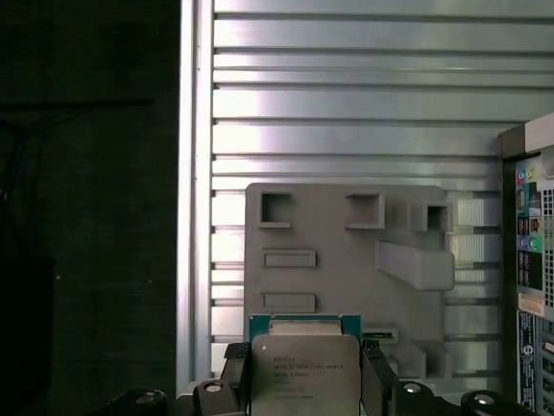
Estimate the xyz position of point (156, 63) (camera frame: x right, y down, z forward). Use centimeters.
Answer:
(-39.9, -47.9, 126.5)

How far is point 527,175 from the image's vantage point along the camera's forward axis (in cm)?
38.5

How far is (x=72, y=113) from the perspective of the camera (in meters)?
1.249

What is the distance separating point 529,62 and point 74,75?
1303mm

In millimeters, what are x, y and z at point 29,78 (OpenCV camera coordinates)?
(-824, -431, 1261)

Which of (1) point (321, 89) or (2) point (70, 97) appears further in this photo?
(2) point (70, 97)

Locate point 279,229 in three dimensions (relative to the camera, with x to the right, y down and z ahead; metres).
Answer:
(0.003, 0.023, 0.414)

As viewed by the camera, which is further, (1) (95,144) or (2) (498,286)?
(1) (95,144)

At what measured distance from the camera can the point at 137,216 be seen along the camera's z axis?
1256 mm

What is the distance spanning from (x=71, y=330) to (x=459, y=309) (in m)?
1.231

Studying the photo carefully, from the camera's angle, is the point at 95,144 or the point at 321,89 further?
the point at 95,144

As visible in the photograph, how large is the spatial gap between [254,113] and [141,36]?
1052mm

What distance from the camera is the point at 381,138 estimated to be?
0.423 meters

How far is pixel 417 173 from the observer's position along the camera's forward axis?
1.386 ft

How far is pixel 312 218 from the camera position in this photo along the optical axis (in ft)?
1.359

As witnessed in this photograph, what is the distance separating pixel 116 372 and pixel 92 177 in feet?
2.106

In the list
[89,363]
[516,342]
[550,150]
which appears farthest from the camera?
[89,363]

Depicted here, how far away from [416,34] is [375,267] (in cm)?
26.6

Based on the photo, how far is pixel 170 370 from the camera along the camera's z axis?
1.231 m

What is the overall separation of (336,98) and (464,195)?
7.05 inches

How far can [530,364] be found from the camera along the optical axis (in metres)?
0.399

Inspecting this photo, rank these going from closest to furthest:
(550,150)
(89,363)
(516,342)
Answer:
(550,150)
(516,342)
(89,363)

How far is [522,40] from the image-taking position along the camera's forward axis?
0.427 metres
